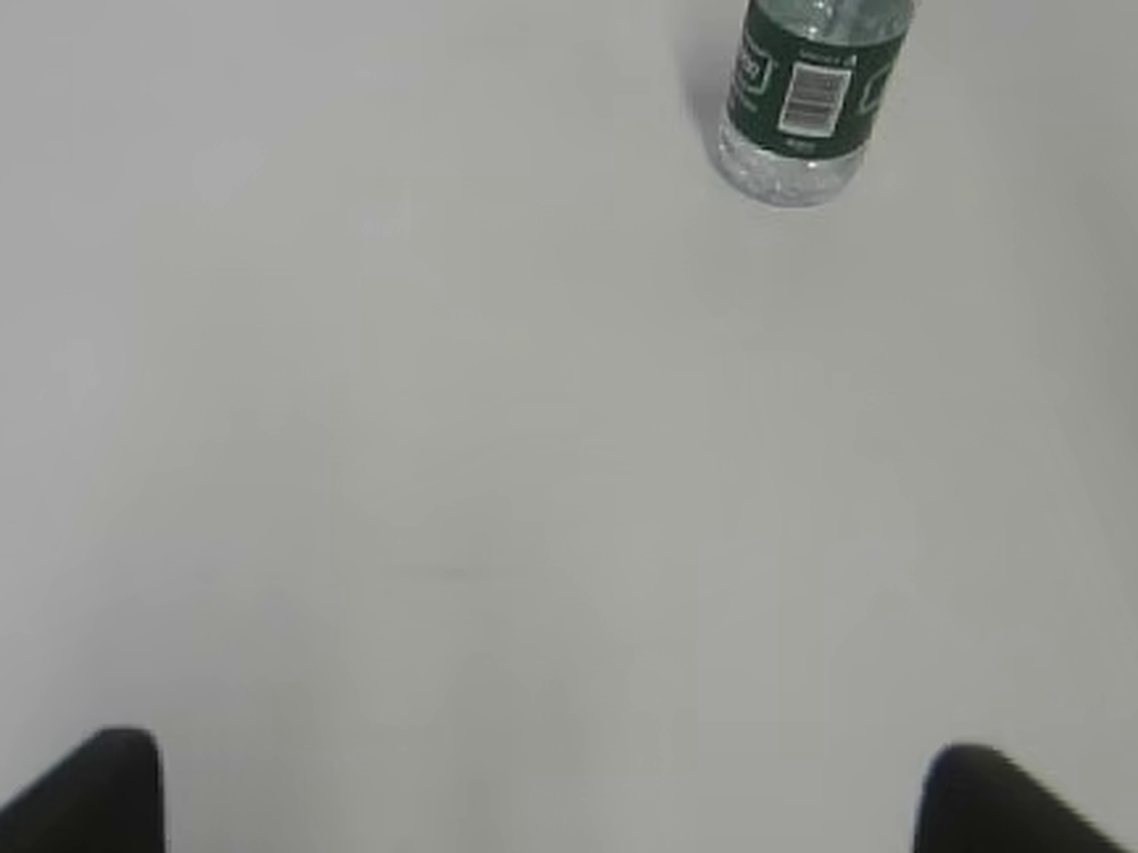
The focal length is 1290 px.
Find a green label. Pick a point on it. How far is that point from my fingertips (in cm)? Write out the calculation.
Where the fingertips would meet: pixel (554, 795), depth ≈ 12.0 cm
Green label: pixel (802, 96), depth ≈ 48.1 cm
Forward = object depth - fingertip depth = 48.1 - 12.0 = 36.1 cm
Right of the fingertips ≈ 9.9 cm
Down from the fingertips ≈ -16.4 cm
Straight-line distance = √(forward² + right² + down²) = √(36.1² + 9.9² + (-16.4)²) = 40.9 cm
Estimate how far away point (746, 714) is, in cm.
37.4
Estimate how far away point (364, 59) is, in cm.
56.6
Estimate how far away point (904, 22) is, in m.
0.47
